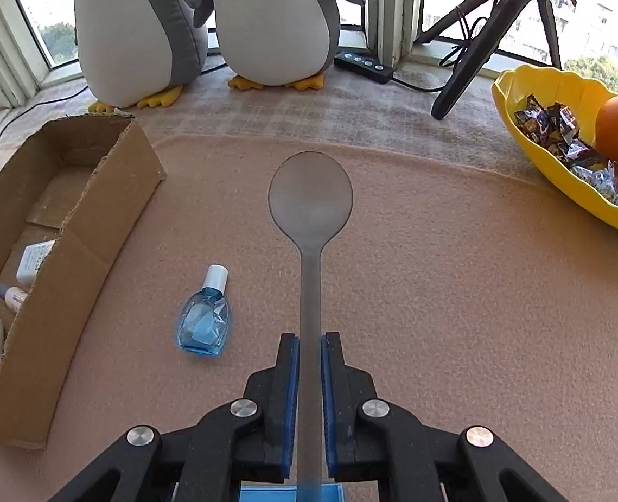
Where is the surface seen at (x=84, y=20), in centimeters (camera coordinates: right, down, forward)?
(-25.6, -26.5, 24.9)

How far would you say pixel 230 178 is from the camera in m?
0.255

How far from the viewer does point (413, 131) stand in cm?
27.1

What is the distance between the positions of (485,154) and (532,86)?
104 millimetres

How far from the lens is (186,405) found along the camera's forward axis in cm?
16.9

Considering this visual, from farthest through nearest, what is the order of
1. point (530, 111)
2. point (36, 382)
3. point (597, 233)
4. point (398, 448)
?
1. point (530, 111)
2. point (597, 233)
3. point (36, 382)
4. point (398, 448)

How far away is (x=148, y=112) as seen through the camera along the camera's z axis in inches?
13.07

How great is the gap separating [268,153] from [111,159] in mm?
125

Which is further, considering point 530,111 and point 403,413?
point 530,111

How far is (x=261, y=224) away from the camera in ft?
0.750

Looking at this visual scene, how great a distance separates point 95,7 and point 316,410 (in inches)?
16.42

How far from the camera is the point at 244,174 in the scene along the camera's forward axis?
256 millimetres

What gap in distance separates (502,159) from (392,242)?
0.141 metres

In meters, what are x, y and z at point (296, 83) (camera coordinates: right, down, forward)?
(-0.013, -0.171, 0.312)

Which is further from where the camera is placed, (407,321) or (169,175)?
(169,175)

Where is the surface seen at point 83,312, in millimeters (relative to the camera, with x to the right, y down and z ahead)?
(-157, 42, 193)

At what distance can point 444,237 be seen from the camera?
211 mm

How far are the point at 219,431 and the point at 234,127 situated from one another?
280mm

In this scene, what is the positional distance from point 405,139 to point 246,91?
0.178 meters

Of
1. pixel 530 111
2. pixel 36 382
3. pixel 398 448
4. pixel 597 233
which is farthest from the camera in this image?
pixel 530 111

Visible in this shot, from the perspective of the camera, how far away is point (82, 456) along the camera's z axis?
5.88 inches

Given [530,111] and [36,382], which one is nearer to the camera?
[36,382]

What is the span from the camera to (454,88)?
255mm
